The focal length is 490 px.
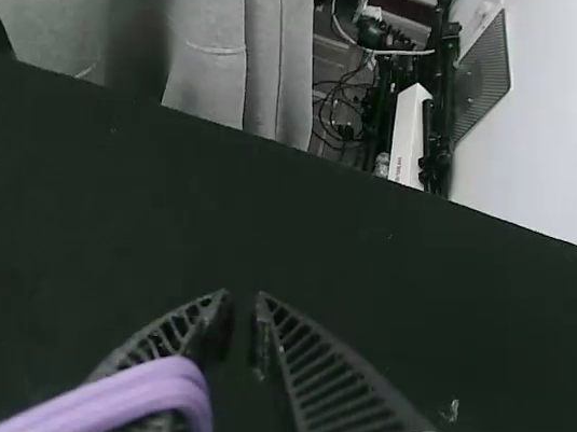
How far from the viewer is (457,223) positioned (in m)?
0.361

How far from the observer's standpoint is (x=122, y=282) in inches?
11.71

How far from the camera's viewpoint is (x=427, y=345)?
0.324 m

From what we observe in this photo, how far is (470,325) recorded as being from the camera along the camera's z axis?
0.335 m

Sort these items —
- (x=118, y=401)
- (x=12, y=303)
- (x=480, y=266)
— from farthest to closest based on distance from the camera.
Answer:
(x=480, y=266) → (x=12, y=303) → (x=118, y=401)

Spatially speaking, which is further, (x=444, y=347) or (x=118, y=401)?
(x=444, y=347)

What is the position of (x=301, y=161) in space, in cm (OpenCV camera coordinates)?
(0.9, -4.0, 35.2)

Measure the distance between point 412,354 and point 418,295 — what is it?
4.0cm

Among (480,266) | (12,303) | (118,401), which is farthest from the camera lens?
(480,266)

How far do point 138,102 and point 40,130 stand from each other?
0.218 ft

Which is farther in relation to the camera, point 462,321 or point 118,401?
point 462,321

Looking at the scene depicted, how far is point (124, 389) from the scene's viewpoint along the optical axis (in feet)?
0.267

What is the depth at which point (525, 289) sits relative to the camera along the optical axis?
354 millimetres

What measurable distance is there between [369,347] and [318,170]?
0.127 m

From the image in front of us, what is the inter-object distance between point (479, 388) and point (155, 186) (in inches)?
9.88

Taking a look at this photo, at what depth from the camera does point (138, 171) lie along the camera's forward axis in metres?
0.324

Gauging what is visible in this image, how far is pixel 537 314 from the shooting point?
34.9 centimetres

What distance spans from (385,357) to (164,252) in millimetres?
157

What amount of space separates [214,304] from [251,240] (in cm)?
20.1

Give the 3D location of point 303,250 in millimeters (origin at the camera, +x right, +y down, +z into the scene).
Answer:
(10, 23, 329)

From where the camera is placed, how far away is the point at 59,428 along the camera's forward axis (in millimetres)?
75

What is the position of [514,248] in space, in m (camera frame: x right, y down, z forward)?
(0.168, 0.024, 0.365)

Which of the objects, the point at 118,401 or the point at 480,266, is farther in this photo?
the point at 480,266
